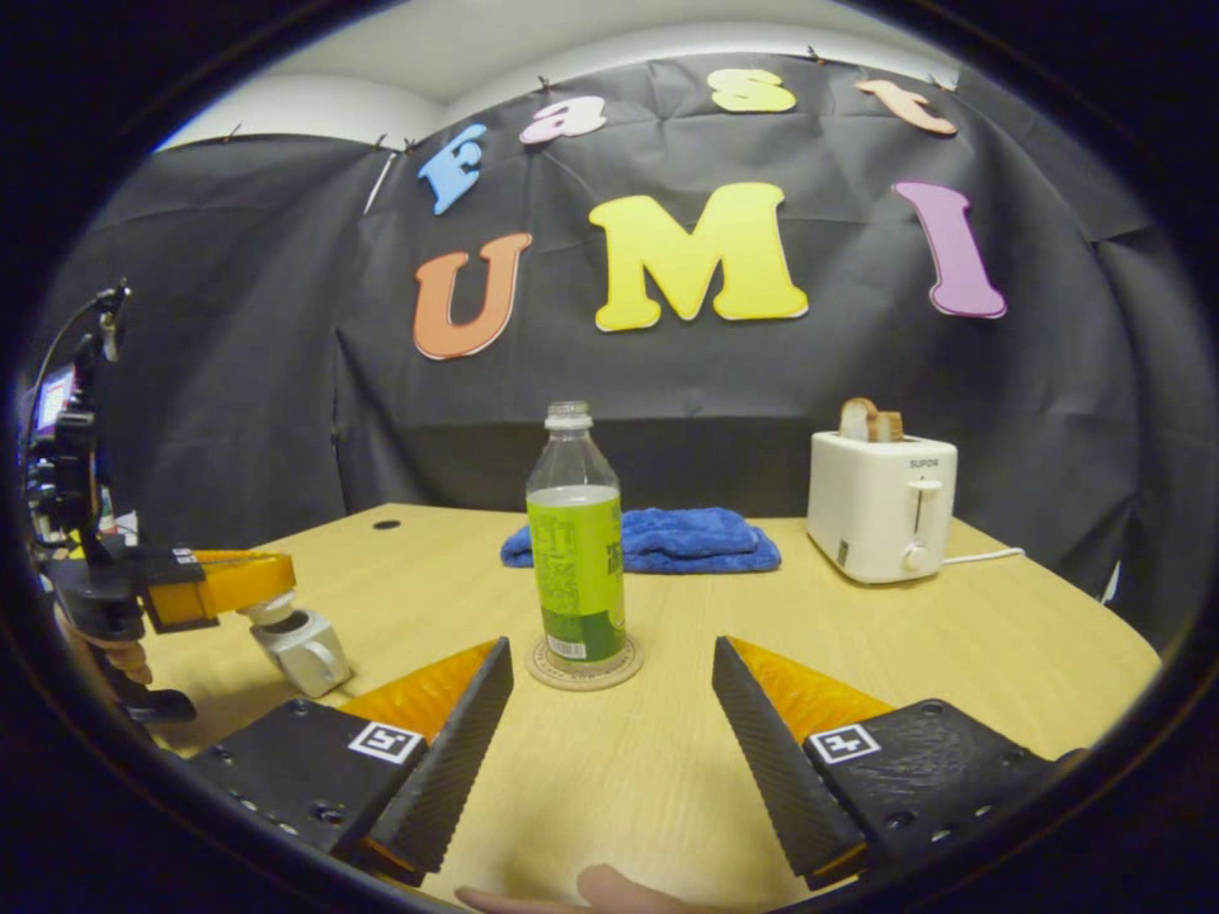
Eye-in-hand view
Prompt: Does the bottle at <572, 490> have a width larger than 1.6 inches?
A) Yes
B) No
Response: A

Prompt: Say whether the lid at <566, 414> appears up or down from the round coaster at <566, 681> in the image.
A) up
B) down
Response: A

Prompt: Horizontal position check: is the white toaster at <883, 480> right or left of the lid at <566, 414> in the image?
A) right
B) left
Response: A

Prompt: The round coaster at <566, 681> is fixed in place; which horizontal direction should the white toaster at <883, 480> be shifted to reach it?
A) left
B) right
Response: A

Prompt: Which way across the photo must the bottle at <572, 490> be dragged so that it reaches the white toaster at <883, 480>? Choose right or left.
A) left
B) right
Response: B

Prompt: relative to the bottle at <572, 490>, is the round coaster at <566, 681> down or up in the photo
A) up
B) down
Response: B

